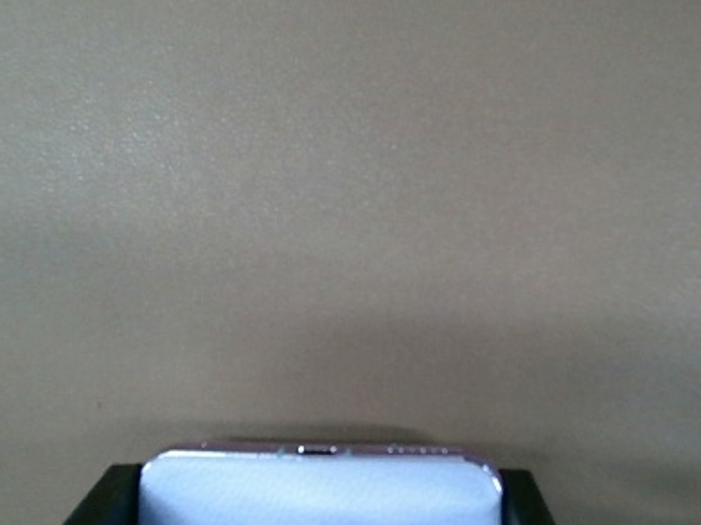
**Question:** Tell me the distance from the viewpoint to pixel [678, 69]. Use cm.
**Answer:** 15.8 cm

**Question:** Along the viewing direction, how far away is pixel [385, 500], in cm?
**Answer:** 13.6 cm

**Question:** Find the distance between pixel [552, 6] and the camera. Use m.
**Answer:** 0.161 m

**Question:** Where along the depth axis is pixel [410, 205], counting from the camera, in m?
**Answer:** 0.164 m

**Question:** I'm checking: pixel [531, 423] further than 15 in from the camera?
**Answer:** No

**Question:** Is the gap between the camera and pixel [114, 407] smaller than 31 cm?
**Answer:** Yes

